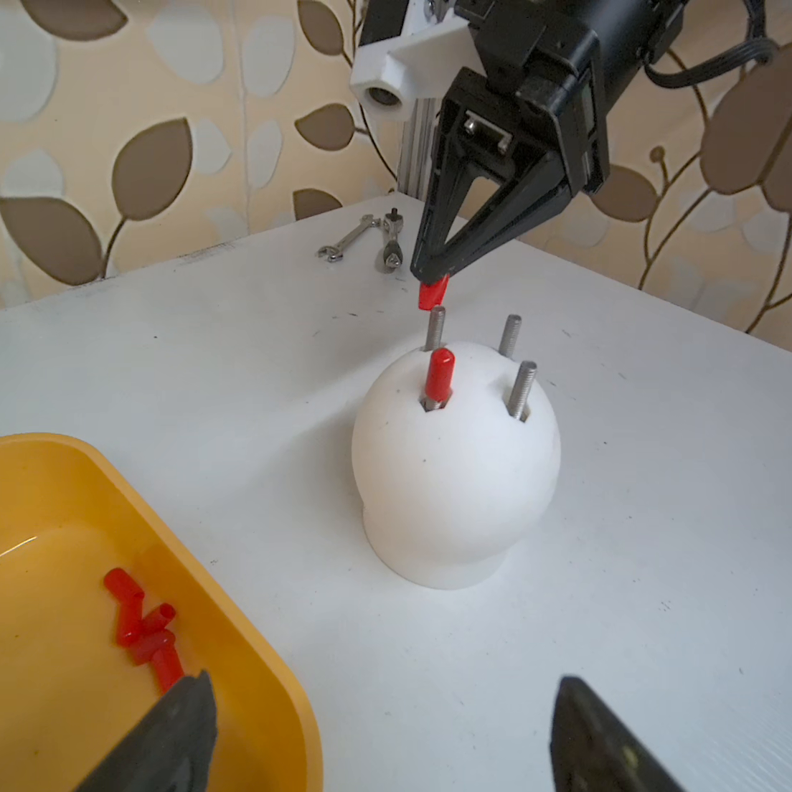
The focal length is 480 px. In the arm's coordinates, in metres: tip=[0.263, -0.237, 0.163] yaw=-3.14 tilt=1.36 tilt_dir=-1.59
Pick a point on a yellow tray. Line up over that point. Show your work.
Yellow tray: at (62, 524)
Going straight down, the gripper lands: below the picture
Gap right in the picture ≈ -0.177 m
Gap up in the picture ≈ 0.143 m
Picture right, in the arm's axes = (cos(yaw), sin(yaw)) = (cos(-3.14), sin(-3.14)) = (-1.000, -0.002)
Picture up, in the arm's axes = (-sin(yaw), cos(yaw)) = (0.002, -1.000)
Move = gap right × picture right + gap up × picture up = -0.177 × (-1.000, -0.002) + 0.143 × (0.002, -1.000) = (0.177, -0.143) m
Goal = tip + move = (0.263, -0.237) + (0.177, -0.143) = (0.440, -0.380) m
Length of the move = √(0.177² + (-0.143)²) = 0.228 m
Lined up before moving (within 0.02 m)? 0.228 ≥ 0.02, so no
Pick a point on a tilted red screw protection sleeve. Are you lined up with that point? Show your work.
Tilted red screw protection sleeve: at (431, 293)
Going straight down, the gripper lands: below the picture
Gap right in the picture ≈ 0.029 m
Gap up in the picture ≈ 0.212 m
Picture right, in the arm's axes = (cos(yaw), sin(yaw)) = (cos(-3.14), sin(-3.14)) = (-1.000, -0.002)
Picture up, in the arm's axes = (-sin(yaw), cos(yaw)) = (0.002, -1.000)
Move = gap right × picture right + gap up × picture up = 0.029 × (-1.000, -0.002) + 0.212 × (0.002, -1.000) = (-0.029, -0.212) m
Goal = tip + move = (0.263, -0.237) + (-0.029, -0.212) = (0.234, -0.449) m
Length of the move = √((-0.029)² + (-0.212)²) = 0.214 m
Lined up (within 0.02 m)? 0.214 ≥ 0.02, so no
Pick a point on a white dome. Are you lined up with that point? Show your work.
White dome: at (456, 476)
Going straight down, the gripper lands: below the picture
Gap right in the picture ≈ 0.039 m
Gap up in the picture ≈ 0.116 m
Picture right, in the arm's axes = (cos(yaw), sin(yaw)) = (cos(-3.14), sin(-3.14)) = (-1.000, -0.002)
Picture up, in the arm's axes = (-sin(yaw), cos(yaw)) = (0.002, -1.000)
Move = gap right × picture right + gap up × picture up = 0.039 × (-1.000, -0.002) + 0.116 × (0.002, -1.000) = (-0.039, -0.116) m
Goal = tip + move = (0.263, -0.237) + (-0.039, -0.116) = (0.224, -0.353) m
Length of the move = √((-0.039)² + (-0.116)²) = 0.122 m
Lined up (within 0.02 m)? 0.122 ≥ 0.02, so no
